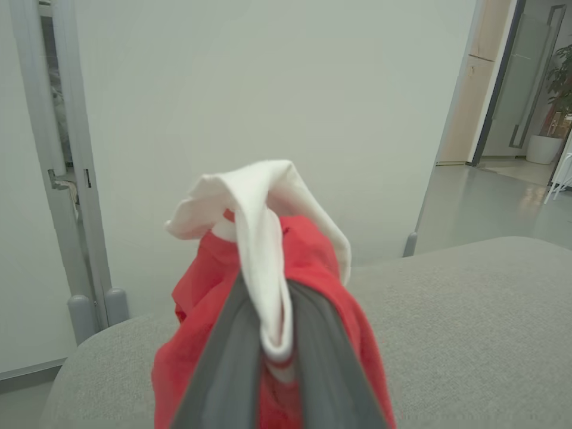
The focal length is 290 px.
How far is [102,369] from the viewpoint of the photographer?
314mm

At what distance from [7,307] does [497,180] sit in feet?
13.150

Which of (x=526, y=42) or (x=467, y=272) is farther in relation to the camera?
(x=526, y=42)

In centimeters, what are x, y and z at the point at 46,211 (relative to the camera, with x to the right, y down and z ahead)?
(-44.2, -0.5, 50.1)

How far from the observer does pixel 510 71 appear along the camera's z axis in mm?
3621

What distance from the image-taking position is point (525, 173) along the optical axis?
3716 mm

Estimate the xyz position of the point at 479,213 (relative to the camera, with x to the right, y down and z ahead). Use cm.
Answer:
(147.5, -1.1, 230.2)

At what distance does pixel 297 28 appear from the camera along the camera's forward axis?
0.604m

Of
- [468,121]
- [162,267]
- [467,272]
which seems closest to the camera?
[467,272]

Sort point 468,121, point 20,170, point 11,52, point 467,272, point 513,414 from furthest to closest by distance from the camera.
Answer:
1. point 468,121
2. point 467,272
3. point 20,170
4. point 11,52
5. point 513,414

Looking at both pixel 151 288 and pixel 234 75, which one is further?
pixel 151 288

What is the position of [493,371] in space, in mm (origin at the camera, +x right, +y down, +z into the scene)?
(247, 187, 355)

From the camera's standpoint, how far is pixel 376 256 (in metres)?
1.019

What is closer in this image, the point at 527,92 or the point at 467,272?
the point at 467,272

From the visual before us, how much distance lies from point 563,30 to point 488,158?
5.889ft

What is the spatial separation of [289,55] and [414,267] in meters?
0.504

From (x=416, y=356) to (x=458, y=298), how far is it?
0.585 ft

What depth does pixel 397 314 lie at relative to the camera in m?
0.434

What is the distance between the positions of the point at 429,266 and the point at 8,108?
791 mm

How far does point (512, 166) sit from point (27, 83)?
4952 mm

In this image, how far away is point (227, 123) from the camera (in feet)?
1.988

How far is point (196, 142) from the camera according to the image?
0.588 m

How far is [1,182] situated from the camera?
17.78 inches
